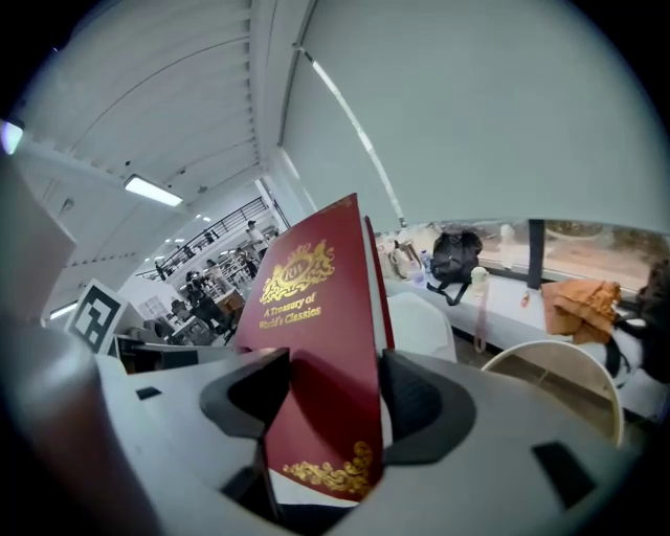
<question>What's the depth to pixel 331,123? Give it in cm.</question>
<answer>About 101.8 centimeters</answer>
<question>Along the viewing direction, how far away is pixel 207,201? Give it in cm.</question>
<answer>About 256.9 centimeters</answer>
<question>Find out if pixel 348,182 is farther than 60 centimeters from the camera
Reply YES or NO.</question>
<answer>YES</answer>
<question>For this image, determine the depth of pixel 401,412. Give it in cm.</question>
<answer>About 6.0 centimeters</answer>
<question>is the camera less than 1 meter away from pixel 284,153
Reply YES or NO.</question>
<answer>NO</answer>
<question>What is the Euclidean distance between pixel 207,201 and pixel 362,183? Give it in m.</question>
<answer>About 3.233 meters</answer>
